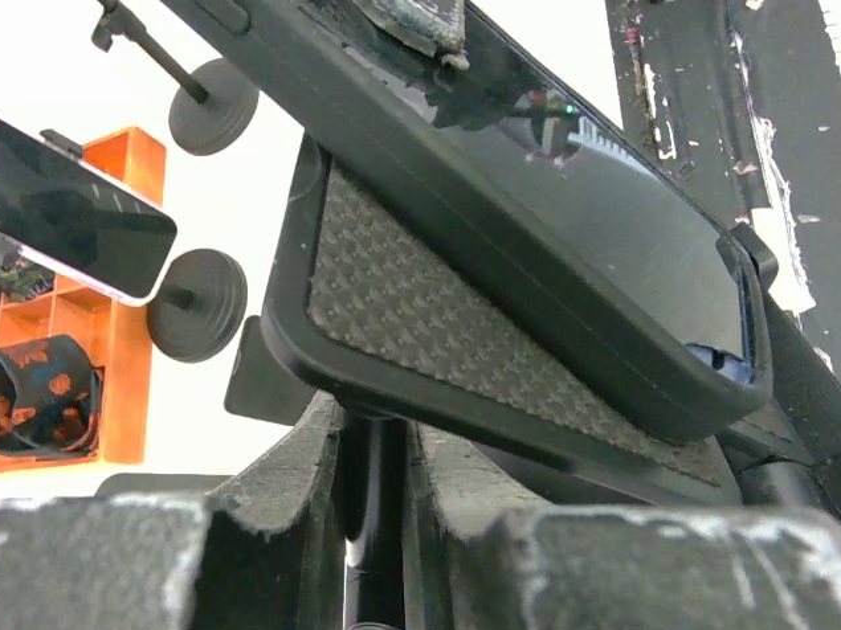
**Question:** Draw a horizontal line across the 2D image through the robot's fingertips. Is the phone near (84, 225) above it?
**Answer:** yes

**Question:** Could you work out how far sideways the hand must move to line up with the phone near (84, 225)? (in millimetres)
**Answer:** 191 mm to the left

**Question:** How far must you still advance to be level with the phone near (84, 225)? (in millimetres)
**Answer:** about 203 mm

